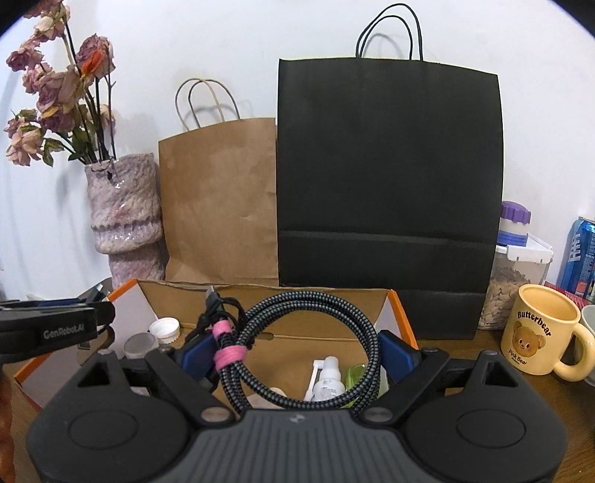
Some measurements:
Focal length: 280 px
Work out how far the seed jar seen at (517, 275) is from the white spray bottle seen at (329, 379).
Approximately 0.271 m
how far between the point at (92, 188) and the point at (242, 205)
Approximately 0.250 m
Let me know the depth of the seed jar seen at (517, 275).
Approximately 0.273 m
